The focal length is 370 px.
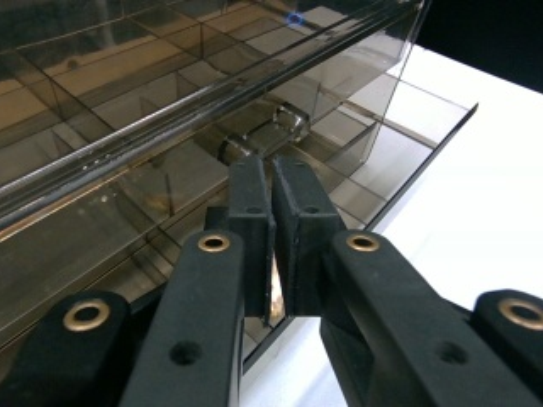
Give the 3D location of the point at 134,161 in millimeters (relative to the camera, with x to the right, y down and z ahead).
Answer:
(-35, -11, 92)

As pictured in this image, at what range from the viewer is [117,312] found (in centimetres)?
6.1

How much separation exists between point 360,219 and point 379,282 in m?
0.159

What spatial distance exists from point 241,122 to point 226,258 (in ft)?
0.164

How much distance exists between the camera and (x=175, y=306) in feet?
0.195

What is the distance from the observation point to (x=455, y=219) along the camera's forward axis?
0.231m

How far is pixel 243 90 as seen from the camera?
0.114m

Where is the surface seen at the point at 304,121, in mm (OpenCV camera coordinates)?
(11, -29, 129)

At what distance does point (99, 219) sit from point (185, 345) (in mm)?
51

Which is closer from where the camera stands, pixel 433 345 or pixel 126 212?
pixel 433 345

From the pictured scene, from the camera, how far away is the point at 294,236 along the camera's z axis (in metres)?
0.084

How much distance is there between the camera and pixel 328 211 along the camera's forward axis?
3.33 inches

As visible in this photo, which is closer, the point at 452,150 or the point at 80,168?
the point at 80,168

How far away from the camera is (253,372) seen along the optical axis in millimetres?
158

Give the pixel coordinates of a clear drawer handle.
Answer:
(277,126)

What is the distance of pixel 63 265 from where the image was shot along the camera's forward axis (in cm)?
8.2

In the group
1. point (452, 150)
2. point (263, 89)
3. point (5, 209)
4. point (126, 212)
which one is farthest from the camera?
point (452, 150)

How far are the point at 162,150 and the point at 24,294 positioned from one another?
47 mm
